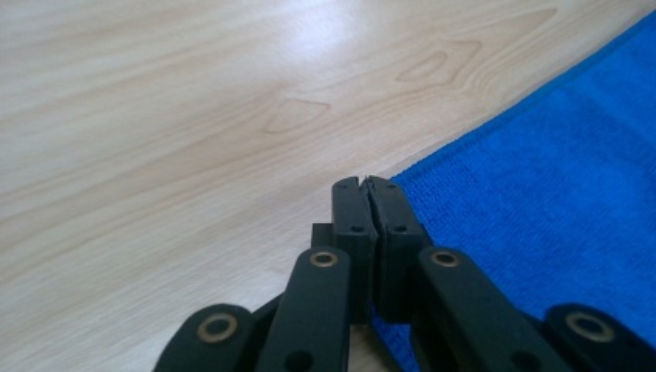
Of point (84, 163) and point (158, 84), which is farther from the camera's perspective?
point (158, 84)

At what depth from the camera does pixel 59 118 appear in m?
0.13

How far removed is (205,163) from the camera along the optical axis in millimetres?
126

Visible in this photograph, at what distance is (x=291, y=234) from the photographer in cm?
11.7

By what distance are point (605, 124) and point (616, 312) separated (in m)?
0.10

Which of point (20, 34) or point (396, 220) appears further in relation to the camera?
point (20, 34)

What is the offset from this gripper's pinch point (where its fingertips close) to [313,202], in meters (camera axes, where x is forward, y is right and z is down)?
(0.011, -0.015, -0.002)

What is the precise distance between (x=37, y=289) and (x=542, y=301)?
0.15 metres

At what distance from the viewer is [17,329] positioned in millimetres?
94

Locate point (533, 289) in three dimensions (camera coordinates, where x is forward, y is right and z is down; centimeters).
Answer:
(9.6, 5.9, 3.0)

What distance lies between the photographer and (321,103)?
0.484ft

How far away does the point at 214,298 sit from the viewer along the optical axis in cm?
10.4

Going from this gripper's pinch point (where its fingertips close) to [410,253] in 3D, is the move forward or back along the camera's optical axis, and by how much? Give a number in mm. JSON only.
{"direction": "back", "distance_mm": 37}

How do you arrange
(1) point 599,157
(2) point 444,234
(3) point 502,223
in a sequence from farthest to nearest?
(1) point 599,157
(3) point 502,223
(2) point 444,234

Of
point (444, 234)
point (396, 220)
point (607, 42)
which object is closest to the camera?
point (396, 220)

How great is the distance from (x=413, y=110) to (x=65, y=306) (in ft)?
0.48

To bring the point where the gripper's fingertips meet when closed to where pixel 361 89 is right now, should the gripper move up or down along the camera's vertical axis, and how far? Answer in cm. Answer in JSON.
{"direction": "up", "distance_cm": 5.2}

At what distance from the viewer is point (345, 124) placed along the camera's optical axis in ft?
0.47

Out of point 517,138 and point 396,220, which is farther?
point 517,138

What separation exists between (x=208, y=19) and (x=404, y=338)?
16.5cm

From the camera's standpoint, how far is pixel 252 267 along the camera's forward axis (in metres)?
0.11

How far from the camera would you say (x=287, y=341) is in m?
0.05

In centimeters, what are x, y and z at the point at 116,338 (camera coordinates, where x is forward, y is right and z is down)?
(9.6, -6.1, 4.4)

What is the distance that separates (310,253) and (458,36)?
0.536ft

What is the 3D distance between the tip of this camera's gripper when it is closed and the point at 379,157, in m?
0.03

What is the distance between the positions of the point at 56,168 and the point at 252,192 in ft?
0.23

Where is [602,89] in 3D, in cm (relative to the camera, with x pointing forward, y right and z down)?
(17.2, 14.1, -5.0)
